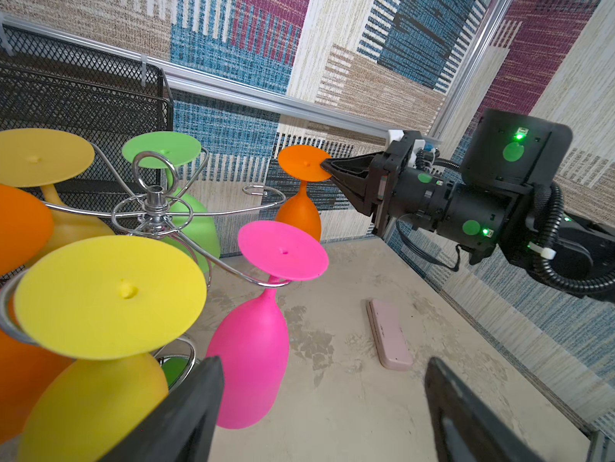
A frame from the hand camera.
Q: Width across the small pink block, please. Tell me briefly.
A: The width across the small pink block works out to 7.1 centimetres.
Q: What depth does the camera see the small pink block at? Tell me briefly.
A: The depth of the small pink block is 58.6 centimetres.
